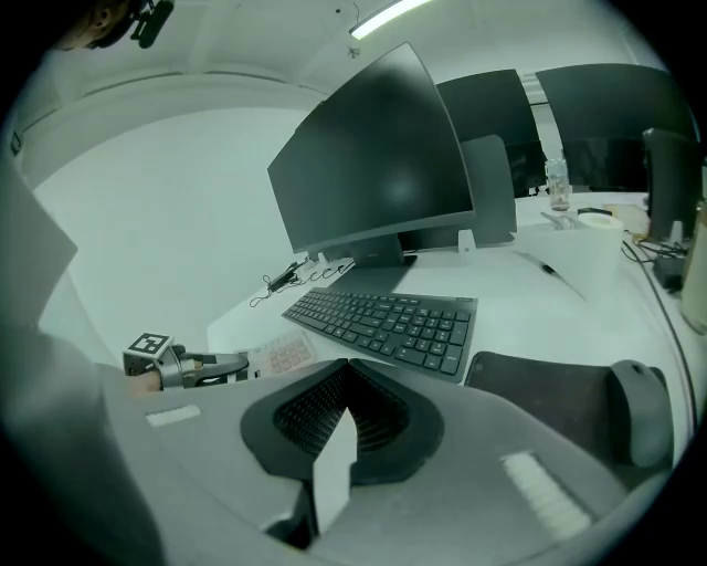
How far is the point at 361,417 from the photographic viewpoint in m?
0.087

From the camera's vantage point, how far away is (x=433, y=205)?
0.226 m

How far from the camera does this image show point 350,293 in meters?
0.365

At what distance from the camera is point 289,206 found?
459mm

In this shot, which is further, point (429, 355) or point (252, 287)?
point (252, 287)

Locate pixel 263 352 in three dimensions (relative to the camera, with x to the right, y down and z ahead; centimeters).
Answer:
(-16.3, 12.8, 26.6)

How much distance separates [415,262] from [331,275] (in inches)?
11.16

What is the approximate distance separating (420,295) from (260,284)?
50.25 inches

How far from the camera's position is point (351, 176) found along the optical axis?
0.951 feet

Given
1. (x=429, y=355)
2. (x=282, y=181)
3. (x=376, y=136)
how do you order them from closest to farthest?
(x=429, y=355) < (x=376, y=136) < (x=282, y=181)

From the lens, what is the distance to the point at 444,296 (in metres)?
0.239

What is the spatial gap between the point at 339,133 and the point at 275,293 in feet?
1.922

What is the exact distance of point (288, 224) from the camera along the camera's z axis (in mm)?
503

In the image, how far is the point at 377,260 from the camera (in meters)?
0.450

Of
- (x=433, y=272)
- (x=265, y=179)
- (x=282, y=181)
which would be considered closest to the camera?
(x=433, y=272)

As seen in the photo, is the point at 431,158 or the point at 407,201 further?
the point at 407,201

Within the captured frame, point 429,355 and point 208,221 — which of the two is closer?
point 429,355

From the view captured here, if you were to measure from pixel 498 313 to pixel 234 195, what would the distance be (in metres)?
1.572

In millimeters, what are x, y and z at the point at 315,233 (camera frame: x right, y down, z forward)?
(-104, -127, 435)

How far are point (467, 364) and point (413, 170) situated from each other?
27.1 centimetres

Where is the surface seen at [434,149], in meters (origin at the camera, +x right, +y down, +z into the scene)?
(0.115, -0.187, 0.188)

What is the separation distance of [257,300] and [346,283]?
453 millimetres

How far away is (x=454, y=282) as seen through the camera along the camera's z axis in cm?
28.6
